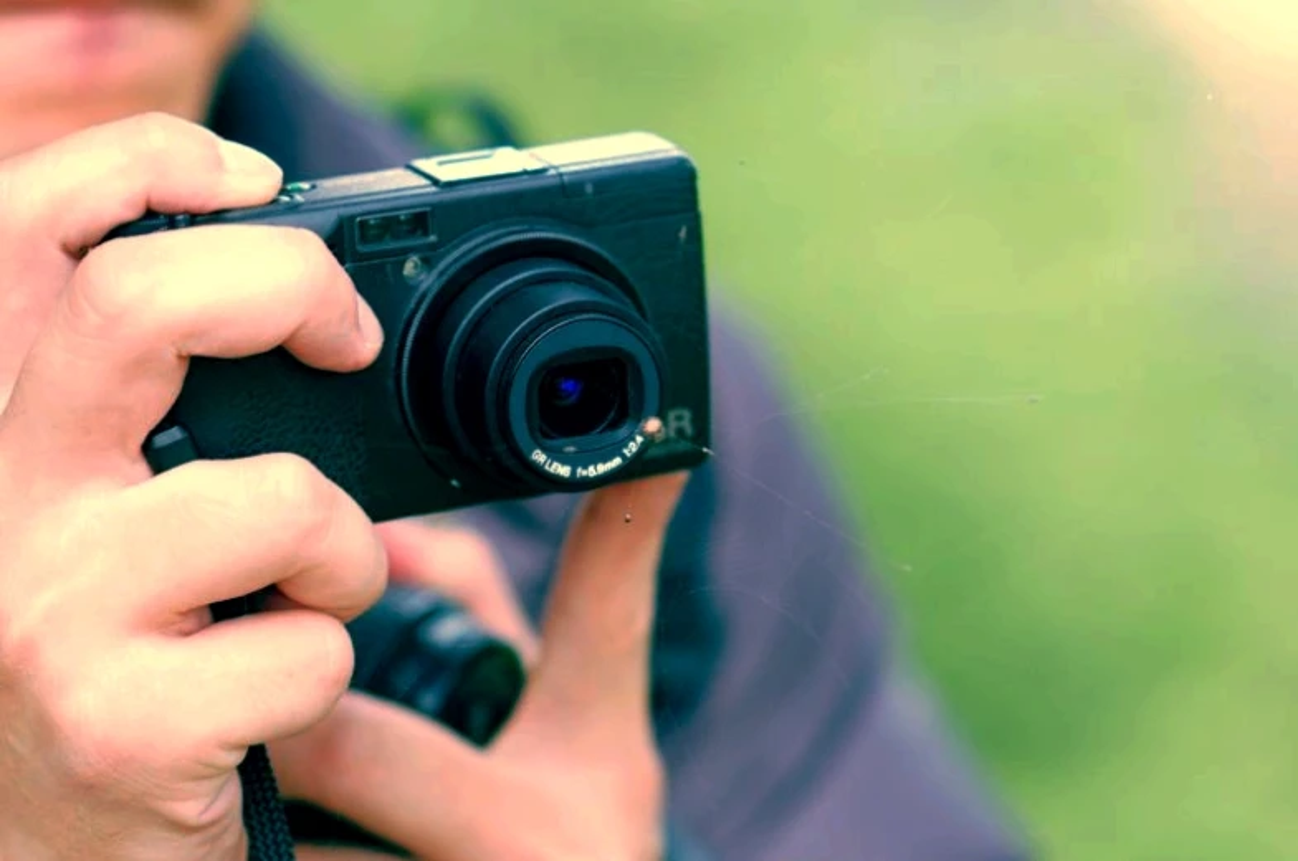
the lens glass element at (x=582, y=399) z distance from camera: 49.9 centimetres
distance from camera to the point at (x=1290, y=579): 55.3 centimetres
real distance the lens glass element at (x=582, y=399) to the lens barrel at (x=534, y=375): 1.8 centimetres
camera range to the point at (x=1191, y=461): 54.4 centimetres
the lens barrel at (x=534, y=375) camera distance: 48.3 centimetres
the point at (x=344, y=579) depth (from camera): 49.4 centimetres
